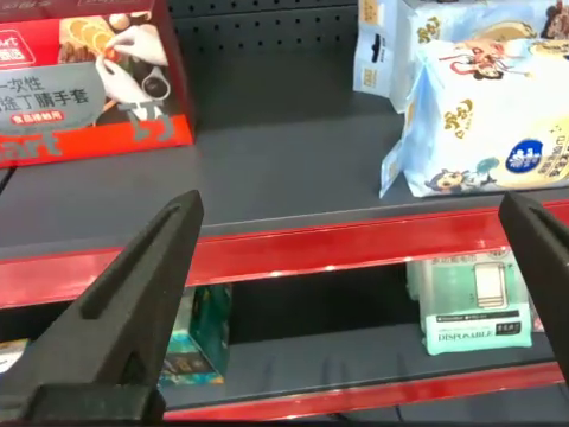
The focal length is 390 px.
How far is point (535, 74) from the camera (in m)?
0.244
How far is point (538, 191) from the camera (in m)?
0.304
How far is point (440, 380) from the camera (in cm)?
61.5
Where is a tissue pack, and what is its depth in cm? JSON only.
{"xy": [539, 113], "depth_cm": 24.9}
